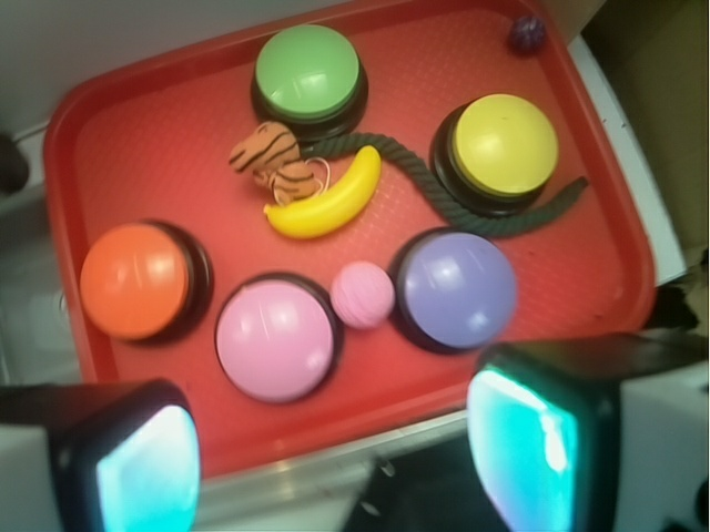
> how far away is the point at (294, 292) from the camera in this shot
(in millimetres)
227
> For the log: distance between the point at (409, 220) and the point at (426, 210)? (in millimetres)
14
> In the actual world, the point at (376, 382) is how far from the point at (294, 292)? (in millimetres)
85
